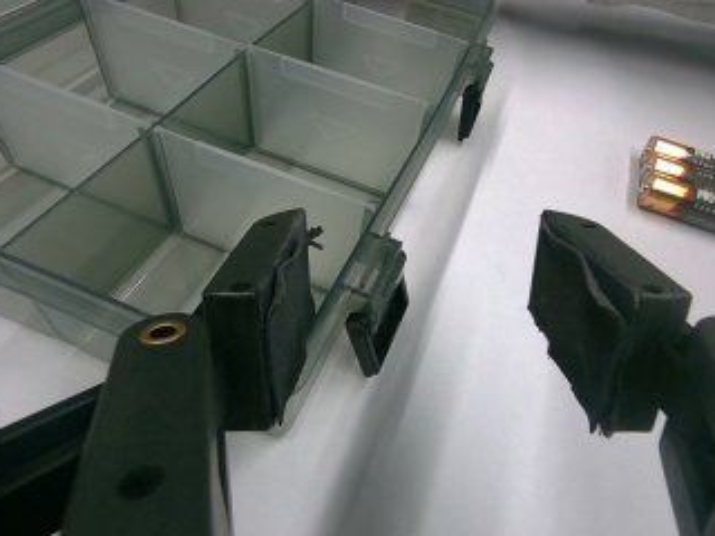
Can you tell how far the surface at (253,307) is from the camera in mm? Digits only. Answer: 70
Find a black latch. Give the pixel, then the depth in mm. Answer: (378,320), 122 mm
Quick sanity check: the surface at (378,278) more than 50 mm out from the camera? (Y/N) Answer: Y
